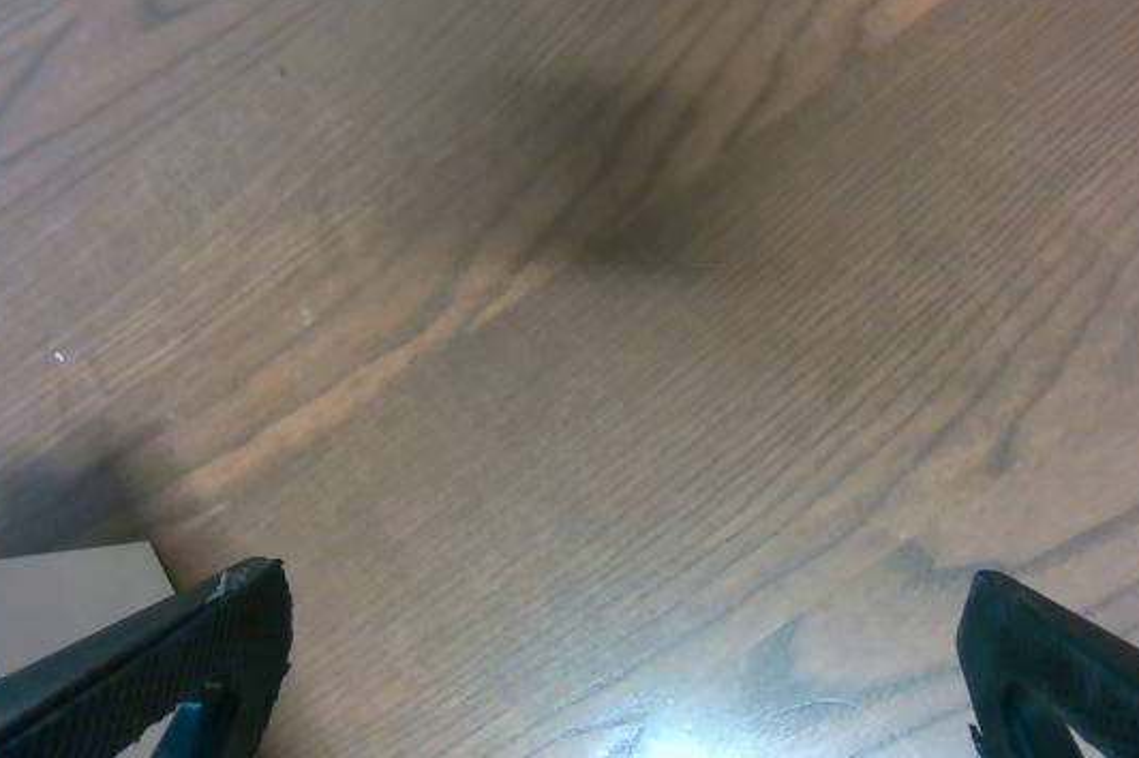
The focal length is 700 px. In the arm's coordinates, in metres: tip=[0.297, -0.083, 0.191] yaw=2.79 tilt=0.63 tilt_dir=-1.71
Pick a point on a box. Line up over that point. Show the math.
Box: at (56, 598)
Going straight down, the gripper lands at: (690, 540)
Offset right in the image ≈ -0.239 m
Offset up in the image ≈ -0.024 m
Image right, in the arm's axes = (cos(yaw), sin(yaw)) = (cos(2.79), sin(2.79)) = (-0.939, 0.344)
Image up, in the arm's axes = (-sin(yaw), cos(yaw)) = (-0.344, -0.939)
Move = offset right · image right + offset up · image up = -0.239 · (-0.939, 0.344) + (-0.024) · (-0.344, -0.939) = (0.233, -0.060) m
Target = tip + move = (0.297, -0.083) + (0.233, -0.060) = (0.530, -0.143) m
Length of the move = √(0.233² + (-0.060)²) = 0.241 m
Lined up before moving (within 0.02 m)? 0.241 ≥ 0.02, so no
